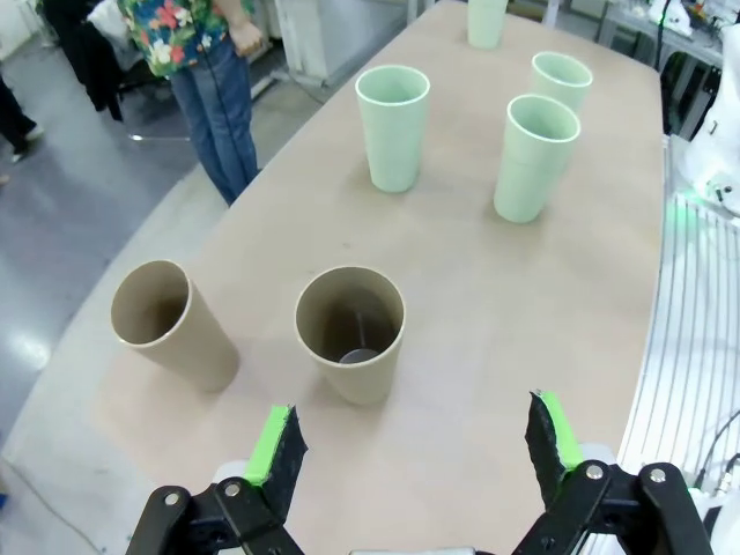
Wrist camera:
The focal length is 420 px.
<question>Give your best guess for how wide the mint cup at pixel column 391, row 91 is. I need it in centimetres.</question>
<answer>7.5cm</answer>
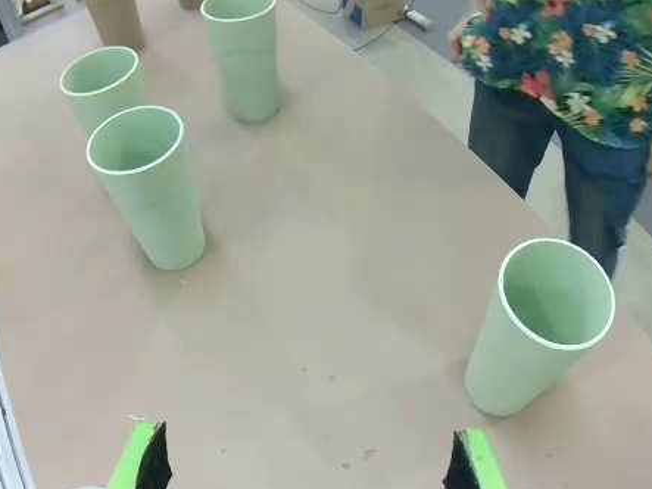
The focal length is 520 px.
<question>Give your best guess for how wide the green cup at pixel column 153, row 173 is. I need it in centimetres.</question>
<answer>7.7cm</answer>
